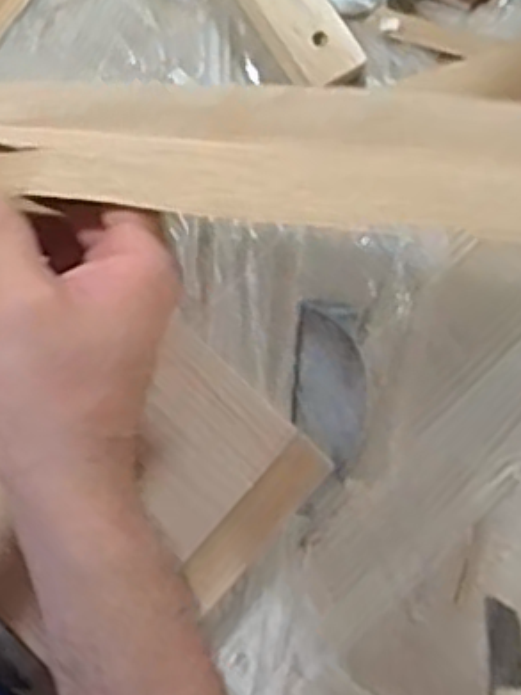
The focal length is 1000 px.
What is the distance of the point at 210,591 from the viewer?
54.8 cm

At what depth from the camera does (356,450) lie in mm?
595

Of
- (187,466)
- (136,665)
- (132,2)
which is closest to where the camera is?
(136,665)

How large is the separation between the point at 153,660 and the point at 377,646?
25.5cm

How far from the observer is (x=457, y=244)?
0.614 meters

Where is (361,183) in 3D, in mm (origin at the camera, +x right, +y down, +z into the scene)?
(36, -59, 364)

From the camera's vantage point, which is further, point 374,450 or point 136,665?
point 374,450

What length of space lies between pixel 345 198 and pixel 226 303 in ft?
0.790

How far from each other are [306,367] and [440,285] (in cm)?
9.5

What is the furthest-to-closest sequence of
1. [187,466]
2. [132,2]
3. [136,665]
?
[132,2], [187,466], [136,665]

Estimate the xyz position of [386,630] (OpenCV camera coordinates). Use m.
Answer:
(0.065, 0.149, 0.585)

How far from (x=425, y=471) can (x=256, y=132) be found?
0.271 metres

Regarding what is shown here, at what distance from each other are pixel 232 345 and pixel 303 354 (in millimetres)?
41

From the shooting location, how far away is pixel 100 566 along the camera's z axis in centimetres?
35.5

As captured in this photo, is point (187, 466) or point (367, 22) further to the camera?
point (367, 22)

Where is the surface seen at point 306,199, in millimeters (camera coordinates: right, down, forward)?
(16, -54, 363)

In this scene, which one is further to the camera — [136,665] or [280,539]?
[280,539]

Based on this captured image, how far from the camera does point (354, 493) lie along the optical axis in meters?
0.593

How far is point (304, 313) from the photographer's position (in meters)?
0.601

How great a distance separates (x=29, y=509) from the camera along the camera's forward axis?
0.358 meters

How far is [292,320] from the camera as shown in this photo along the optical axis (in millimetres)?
599

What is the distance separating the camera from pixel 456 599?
1.946 feet

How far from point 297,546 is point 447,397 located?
12.0 centimetres
